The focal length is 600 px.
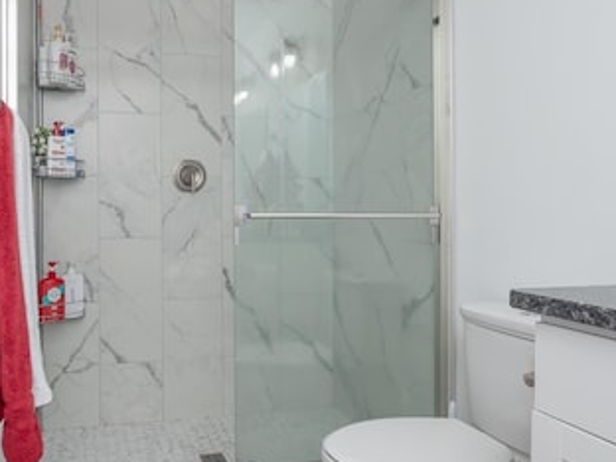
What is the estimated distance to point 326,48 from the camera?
7.11ft

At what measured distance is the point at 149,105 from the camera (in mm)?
2847

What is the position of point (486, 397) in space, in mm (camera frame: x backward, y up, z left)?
(-1764, -466, -494)

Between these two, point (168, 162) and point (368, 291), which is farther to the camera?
point (168, 162)

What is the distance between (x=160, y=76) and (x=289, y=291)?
1367mm

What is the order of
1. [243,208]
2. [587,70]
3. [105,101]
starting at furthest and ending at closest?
[105,101] → [243,208] → [587,70]

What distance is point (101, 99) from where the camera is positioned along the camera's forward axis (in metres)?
2.76

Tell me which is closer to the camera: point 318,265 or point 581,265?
point 581,265

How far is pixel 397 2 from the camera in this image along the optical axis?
227 centimetres

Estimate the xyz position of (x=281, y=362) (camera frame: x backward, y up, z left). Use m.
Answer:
(-2.18, -0.47, 0.10)

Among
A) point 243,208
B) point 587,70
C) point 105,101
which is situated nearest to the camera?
point 587,70

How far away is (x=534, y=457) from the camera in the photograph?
107cm

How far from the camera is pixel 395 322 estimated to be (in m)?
2.30

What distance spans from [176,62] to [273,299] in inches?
55.5

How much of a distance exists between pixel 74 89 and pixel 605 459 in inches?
98.1

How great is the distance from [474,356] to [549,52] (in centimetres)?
91

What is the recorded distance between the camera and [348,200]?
2.20 m

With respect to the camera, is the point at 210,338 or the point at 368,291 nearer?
the point at 368,291

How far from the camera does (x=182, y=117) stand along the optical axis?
2.91 meters

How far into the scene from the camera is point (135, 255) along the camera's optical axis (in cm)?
287

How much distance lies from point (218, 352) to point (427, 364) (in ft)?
3.77

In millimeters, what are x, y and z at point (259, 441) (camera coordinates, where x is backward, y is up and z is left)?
(-2159, -743, 180)

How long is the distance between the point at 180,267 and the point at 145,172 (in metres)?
0.50
